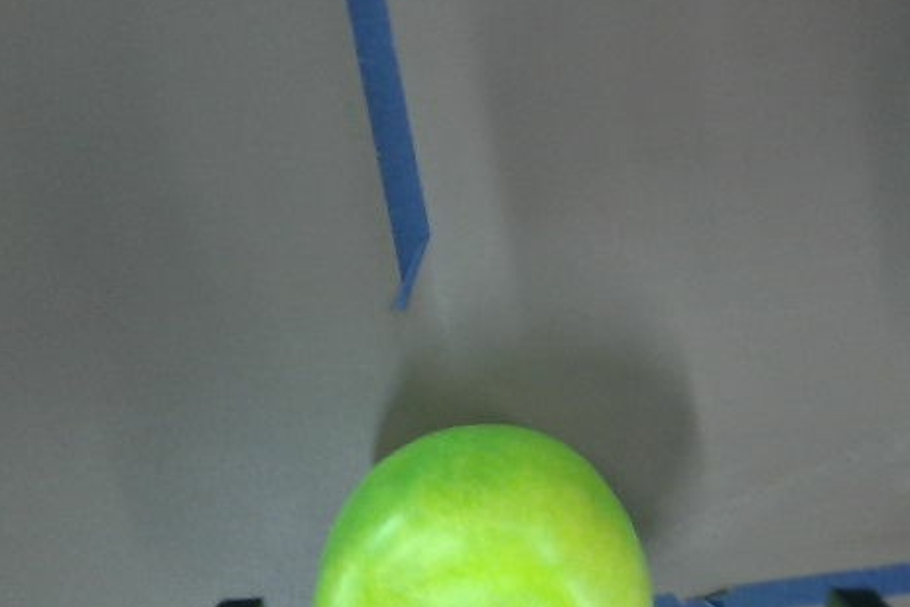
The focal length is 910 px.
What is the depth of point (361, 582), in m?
0.204
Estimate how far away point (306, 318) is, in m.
0.244
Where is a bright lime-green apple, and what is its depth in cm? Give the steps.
Position in the image: (483, 592)
Endpoints: (318, 592), (650, 592)
Apparent size = 650 - 318 = 332 px
True size ≈ 7.8 cm
Depth = focal length × true size / apparent size = 910 × 7.8 / 332 = 21.4 cm
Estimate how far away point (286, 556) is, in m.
0.260
